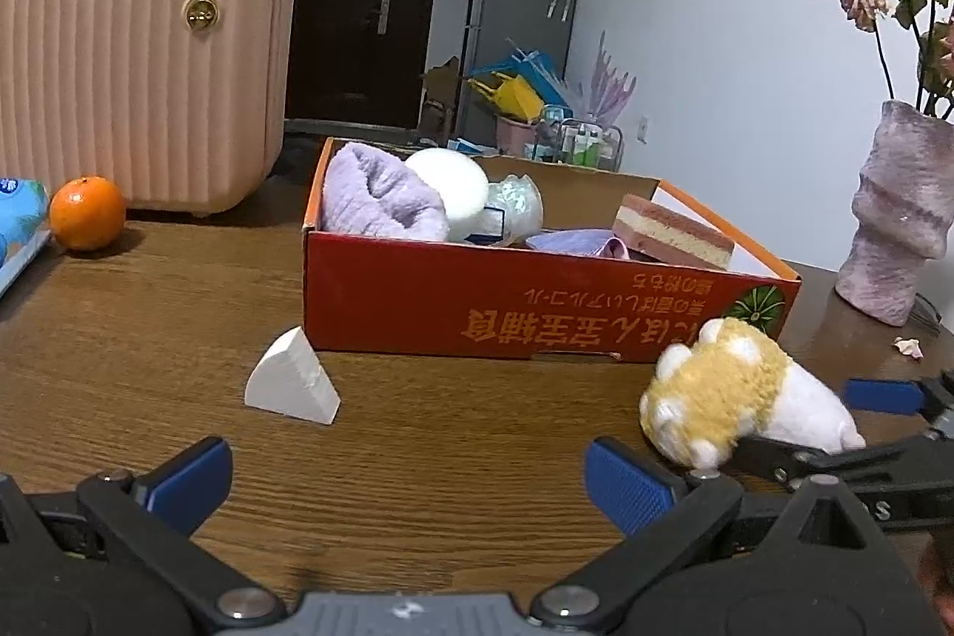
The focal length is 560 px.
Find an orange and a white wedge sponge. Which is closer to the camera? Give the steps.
Orange: pixel (86, 212), depth: about 35.9 cm
White wedge sponge: pixel (295, 378), depth: about 24.5 cm
Compare the depths: 24.5 < 35.9
Closer: white wedge sponge
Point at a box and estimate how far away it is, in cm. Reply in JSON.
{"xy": [525, 298], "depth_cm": 29.6}
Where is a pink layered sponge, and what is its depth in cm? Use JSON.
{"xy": [673, 232], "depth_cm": 32.1}
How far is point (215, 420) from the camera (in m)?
0.24
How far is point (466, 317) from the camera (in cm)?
30.0
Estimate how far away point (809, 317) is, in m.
0.44
